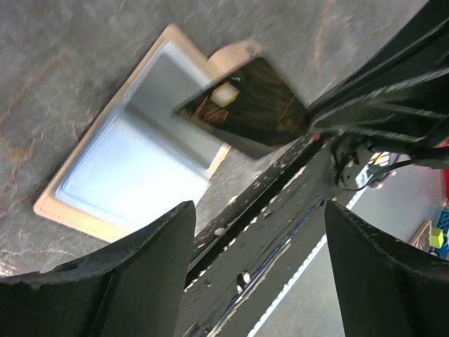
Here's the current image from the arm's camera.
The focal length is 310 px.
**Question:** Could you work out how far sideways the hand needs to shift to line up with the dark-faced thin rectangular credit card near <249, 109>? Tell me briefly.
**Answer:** Estimate: 0.2 in left.

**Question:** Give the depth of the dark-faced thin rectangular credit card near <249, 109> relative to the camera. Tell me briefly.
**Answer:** It's 6.0 in away.

